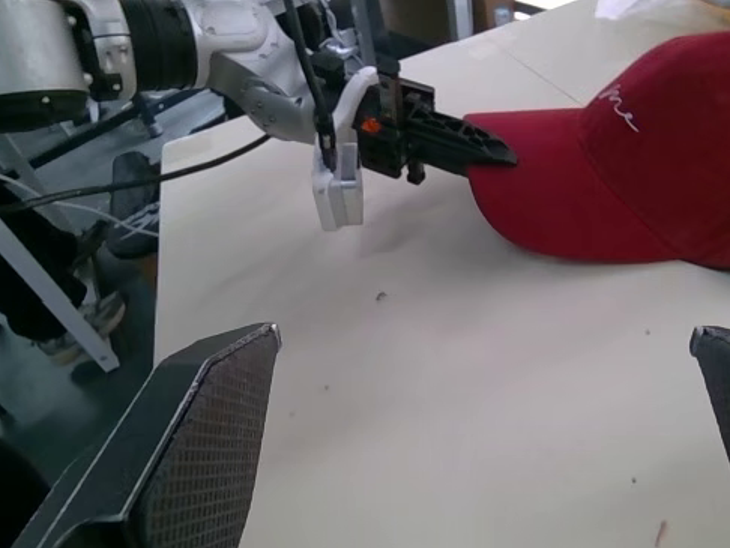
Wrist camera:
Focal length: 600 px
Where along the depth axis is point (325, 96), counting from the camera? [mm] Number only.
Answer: 381
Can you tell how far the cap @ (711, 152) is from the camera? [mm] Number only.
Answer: 346
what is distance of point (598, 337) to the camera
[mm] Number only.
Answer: 329
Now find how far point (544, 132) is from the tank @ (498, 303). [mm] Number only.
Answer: Not in frame
